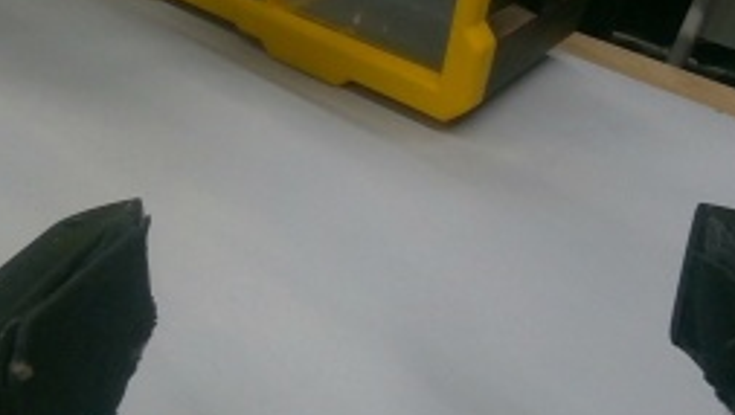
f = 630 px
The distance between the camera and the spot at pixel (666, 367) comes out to 0.218 m.
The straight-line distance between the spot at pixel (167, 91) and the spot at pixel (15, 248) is 0.126 m.
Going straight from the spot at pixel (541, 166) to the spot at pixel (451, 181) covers 0.050 m.
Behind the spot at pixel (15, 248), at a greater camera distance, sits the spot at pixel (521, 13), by 0.097 m.
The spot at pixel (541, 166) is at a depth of 0.308 m.
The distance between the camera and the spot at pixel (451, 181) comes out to 0.289 m.
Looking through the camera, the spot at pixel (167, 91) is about 0.322 m away.
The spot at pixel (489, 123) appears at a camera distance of 0.336 m.
